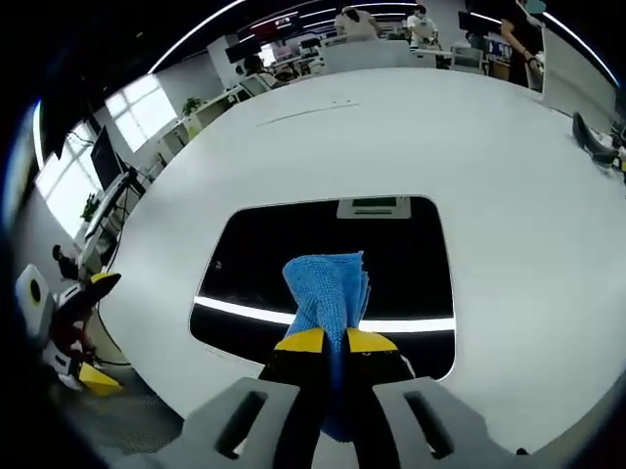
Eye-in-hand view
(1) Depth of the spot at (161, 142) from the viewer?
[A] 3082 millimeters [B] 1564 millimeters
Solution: A
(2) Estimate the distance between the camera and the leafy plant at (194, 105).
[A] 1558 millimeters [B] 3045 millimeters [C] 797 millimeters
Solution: B
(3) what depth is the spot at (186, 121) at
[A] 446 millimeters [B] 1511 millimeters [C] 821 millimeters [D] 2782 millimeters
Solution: D
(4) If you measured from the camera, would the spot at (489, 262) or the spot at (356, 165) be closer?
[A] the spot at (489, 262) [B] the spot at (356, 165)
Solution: A
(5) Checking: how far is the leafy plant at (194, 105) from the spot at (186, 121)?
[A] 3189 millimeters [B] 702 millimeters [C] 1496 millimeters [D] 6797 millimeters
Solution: B
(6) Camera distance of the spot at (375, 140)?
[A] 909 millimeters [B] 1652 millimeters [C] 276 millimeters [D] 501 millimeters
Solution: C
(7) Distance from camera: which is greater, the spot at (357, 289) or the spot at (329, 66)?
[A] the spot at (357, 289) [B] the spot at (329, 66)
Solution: B
